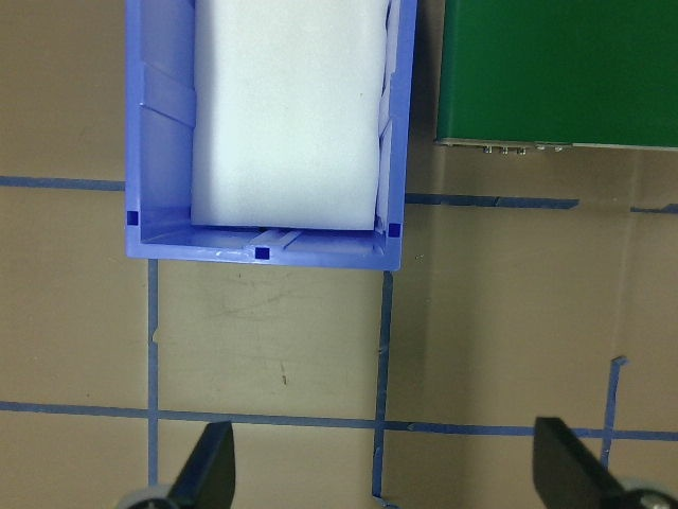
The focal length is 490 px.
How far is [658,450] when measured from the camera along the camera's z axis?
20.15 inches

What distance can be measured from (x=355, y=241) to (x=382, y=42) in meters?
0.18

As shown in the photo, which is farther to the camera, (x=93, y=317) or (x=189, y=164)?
(x=93, y=317)

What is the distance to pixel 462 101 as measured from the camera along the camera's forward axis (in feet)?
1.32

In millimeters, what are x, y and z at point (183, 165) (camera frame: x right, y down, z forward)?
(-140, -78, 430)

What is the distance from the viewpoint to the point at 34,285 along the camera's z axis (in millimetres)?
506

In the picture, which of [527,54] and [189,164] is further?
[189,164]

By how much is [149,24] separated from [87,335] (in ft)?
1.06

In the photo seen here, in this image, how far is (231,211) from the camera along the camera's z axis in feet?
1.49

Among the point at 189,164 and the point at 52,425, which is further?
the point at 52,425

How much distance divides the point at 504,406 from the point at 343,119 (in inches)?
13.12

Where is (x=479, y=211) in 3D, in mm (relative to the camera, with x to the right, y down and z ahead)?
(134, -43, 484)

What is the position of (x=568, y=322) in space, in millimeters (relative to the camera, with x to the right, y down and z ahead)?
(228, 69, 497)

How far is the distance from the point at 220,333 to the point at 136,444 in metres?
0.16

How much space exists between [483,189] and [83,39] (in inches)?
16.34

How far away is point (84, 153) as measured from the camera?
0.49 metres

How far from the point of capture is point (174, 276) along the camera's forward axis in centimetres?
50.1

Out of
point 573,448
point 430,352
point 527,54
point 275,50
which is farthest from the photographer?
point 430,352

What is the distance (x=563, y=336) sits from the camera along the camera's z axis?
499mm

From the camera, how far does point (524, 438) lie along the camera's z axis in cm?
51.4

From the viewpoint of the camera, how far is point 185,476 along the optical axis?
0.11m

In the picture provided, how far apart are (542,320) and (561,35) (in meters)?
0.27

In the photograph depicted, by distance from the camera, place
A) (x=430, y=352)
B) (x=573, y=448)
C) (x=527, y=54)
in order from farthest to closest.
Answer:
(x=430, y=352)
(x=527, y=54)
(x=573, y=448)
